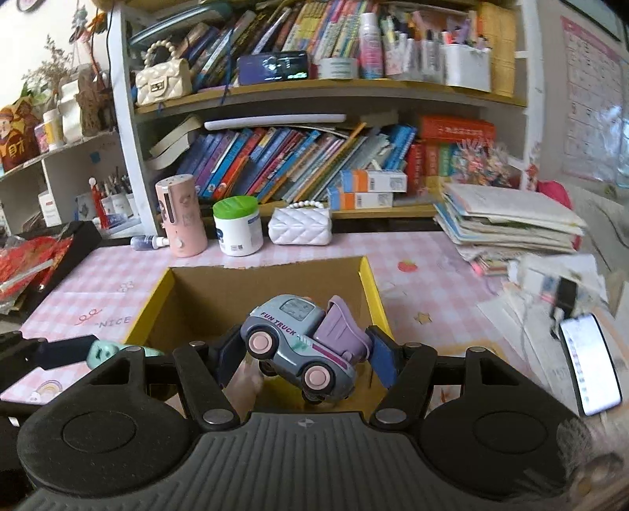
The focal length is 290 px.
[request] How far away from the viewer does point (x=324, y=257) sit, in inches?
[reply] I'd say 22.0 in.
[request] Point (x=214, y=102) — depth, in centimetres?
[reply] 60.1 cm from the camera.
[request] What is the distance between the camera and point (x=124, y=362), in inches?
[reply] It's about 2.9 in away.
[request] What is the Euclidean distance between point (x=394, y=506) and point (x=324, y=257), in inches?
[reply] Approximately 20.8 in.
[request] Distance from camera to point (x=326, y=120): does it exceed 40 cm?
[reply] yep
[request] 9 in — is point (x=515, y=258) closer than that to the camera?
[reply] nope
